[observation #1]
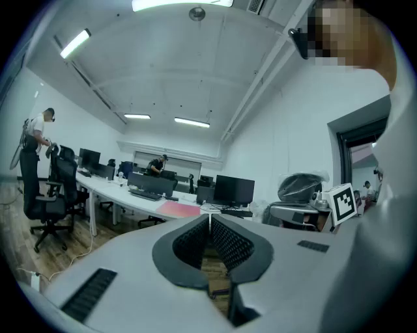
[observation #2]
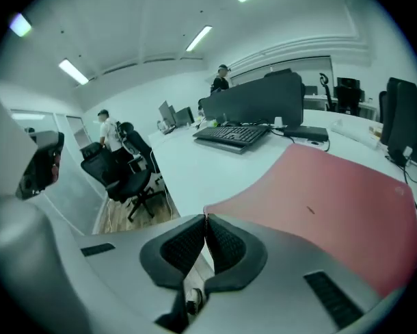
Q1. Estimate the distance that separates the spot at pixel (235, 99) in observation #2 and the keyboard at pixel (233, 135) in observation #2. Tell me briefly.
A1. Just about 0.34 metres.

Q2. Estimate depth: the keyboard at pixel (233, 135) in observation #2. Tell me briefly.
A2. Around 0.41 metres.

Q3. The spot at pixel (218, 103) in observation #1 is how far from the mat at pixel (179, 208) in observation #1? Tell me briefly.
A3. Somewhere around 3.05 metres.

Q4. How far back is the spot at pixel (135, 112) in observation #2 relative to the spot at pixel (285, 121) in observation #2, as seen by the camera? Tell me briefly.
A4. By about 2.35 metres.

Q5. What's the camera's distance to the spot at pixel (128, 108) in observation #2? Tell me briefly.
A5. Close to 2.60 metres.

